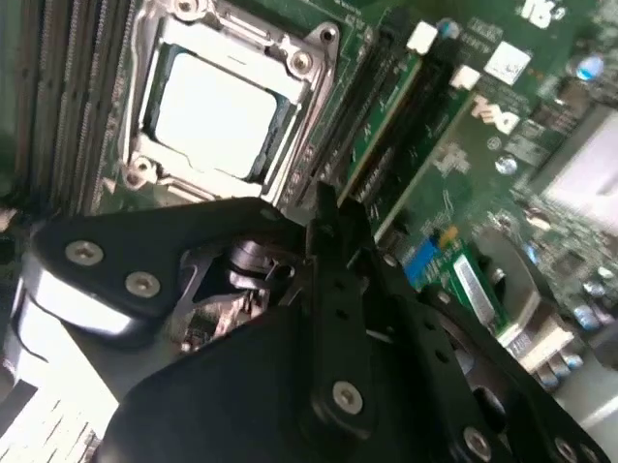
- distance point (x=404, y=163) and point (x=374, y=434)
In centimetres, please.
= 11.0
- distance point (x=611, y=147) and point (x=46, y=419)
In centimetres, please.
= 28.6
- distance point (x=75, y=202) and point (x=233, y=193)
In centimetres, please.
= 8.4
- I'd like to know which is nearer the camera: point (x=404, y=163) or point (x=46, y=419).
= point (x=404, y=163)
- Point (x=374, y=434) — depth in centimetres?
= 6.8
